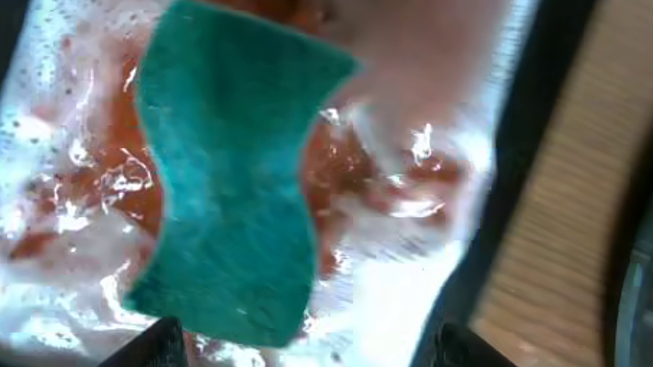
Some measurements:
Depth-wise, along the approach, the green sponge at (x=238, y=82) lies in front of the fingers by 8.0 centimeters.
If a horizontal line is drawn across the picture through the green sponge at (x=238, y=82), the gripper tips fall below it.
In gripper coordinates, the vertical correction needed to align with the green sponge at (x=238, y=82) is 3.3 centimeters up.
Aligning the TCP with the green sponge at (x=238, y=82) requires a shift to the left.
